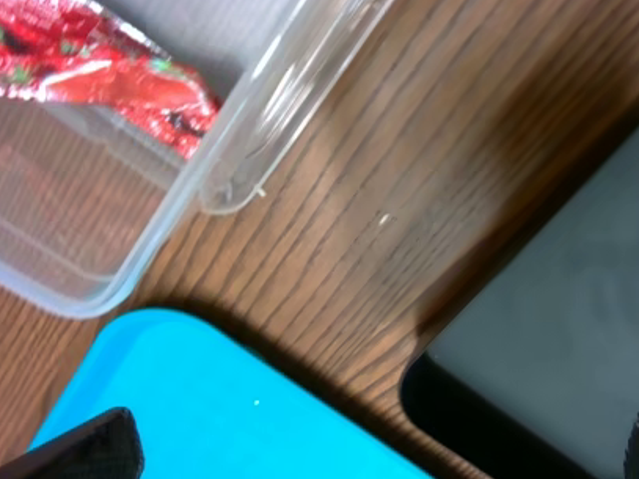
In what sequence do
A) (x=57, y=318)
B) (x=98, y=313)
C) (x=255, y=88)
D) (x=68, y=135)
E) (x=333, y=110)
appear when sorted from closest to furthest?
(x=255, y=88) → (x=98, y=313) → (x=333, y=110) → (x=68, y=135) → (x=57, y=318)

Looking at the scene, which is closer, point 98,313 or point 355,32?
point 98,313

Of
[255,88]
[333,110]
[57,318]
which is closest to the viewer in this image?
[255,88]

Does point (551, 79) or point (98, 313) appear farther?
point (551, 79)

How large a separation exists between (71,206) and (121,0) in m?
0.10

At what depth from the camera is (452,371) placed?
252 mm

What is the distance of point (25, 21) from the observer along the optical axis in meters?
0.21

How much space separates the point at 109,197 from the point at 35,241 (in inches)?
3.80

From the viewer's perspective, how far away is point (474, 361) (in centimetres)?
24.7

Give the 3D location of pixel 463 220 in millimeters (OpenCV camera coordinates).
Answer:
(66, -9, 226)

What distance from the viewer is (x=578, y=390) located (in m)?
0.24

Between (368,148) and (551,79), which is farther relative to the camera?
(368,148)

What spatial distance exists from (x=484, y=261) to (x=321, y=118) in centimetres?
9.8

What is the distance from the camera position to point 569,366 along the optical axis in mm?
236

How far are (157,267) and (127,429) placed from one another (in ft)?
0.61

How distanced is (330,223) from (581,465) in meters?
0.19

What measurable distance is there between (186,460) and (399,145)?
9.10 inches

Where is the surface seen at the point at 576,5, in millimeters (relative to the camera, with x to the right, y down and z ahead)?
(98, -90, 185)

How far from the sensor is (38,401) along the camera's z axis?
1.088 ft

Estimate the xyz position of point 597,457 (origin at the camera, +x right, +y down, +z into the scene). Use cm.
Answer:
(14.7, 11.6, 25.1)

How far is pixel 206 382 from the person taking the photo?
29.1 cm

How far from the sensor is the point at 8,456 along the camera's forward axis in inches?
14.03

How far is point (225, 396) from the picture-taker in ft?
0.96
